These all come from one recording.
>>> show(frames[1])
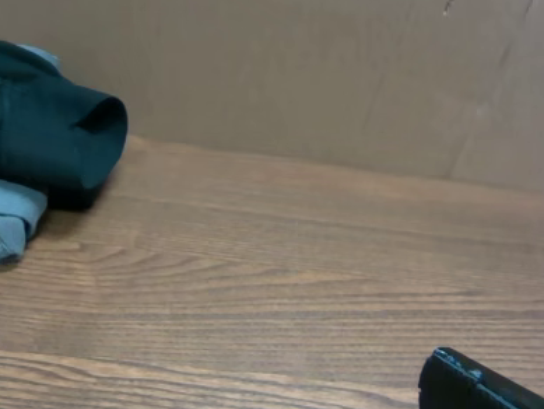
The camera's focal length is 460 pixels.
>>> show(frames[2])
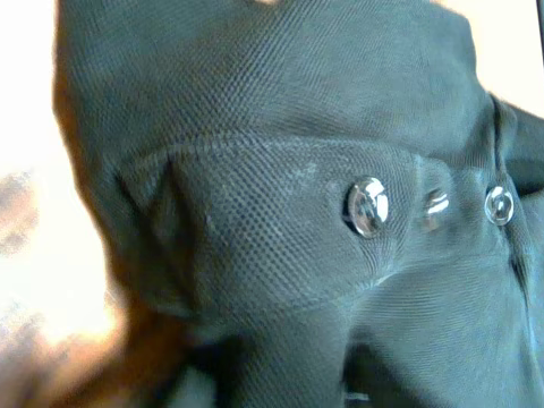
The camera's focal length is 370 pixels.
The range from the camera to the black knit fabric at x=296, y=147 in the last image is 8.6 cm.
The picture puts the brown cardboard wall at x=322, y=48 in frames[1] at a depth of 56.5 cm.
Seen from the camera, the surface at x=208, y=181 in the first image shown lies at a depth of 52.9 cm.
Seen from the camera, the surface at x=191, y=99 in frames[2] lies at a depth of 8.3 cm.
